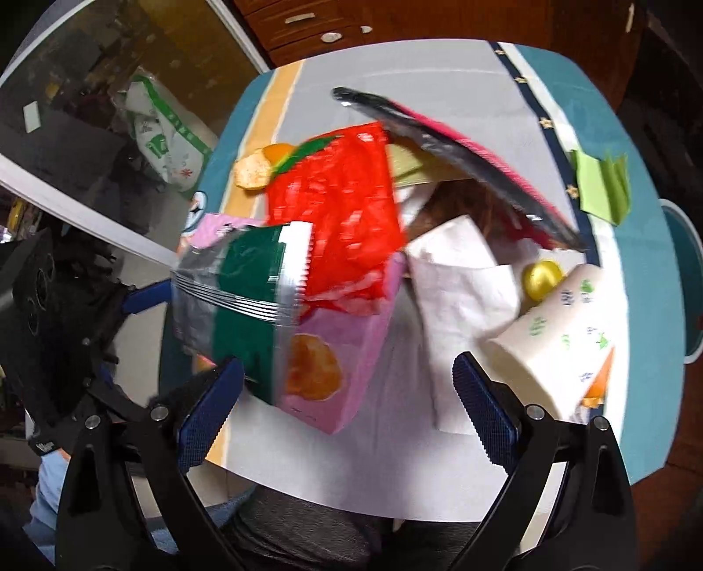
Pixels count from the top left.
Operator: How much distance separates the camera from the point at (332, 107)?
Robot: 27.1 cm.
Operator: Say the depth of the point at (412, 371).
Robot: 17.2 cm.
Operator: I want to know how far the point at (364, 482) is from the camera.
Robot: 15.8 cm.
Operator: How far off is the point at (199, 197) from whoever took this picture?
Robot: 30.1 cm.
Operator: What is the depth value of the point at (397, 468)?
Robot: 15.5 cm.
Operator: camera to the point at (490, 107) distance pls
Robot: 21.3 cm.
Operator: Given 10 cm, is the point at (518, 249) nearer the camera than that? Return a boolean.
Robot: False
